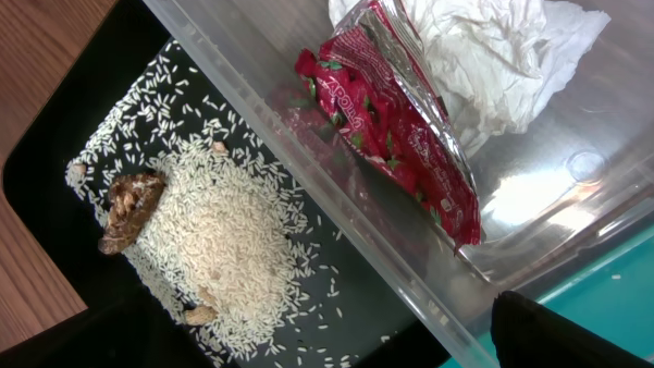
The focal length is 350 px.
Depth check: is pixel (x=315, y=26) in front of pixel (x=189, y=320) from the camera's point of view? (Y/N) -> Y
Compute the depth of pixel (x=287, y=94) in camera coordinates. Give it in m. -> 0.190
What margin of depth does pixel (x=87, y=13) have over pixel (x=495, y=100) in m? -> 0.087
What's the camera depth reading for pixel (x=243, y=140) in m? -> 0.236
